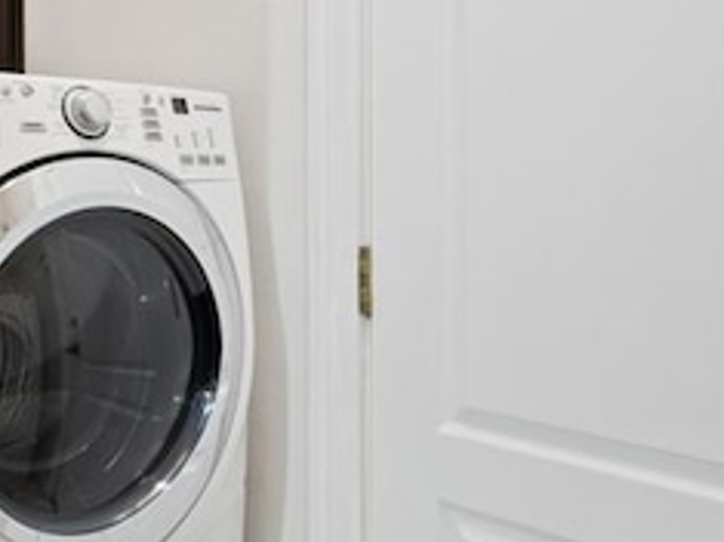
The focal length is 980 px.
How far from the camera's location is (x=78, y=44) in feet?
5.80

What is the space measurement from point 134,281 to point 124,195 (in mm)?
149

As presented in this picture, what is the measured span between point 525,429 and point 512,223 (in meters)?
0.27

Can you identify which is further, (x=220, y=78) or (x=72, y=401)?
(x=220, y=78)

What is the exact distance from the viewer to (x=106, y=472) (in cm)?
135

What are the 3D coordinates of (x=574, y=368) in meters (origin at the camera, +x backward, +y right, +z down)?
(-1.31, 0.26, 0.12)

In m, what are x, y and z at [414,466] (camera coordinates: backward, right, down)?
(-1.48, 0.07, 0.27)

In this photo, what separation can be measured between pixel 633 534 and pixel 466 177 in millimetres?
488

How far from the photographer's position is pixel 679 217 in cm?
120

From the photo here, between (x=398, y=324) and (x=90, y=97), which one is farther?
(x=398, y=324)

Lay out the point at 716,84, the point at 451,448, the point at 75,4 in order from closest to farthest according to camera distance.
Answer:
the point at 716,84 < the point at 451,448 < the point at 75,4

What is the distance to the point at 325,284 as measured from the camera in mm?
1485

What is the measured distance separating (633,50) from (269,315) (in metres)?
0.68

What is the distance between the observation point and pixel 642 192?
122 cm

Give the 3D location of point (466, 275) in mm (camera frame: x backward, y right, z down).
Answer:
(-1394, 141, 1)

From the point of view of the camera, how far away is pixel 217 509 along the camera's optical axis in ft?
4.81

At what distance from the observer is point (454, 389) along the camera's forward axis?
143cm

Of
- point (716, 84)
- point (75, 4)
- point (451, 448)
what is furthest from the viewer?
point (75, 4)

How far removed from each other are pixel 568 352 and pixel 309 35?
0.58 meters

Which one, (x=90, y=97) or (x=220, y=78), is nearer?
(x=90, y=97)

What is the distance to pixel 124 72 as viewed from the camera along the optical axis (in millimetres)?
1699

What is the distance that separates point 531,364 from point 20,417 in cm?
67

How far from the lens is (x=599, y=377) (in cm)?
129
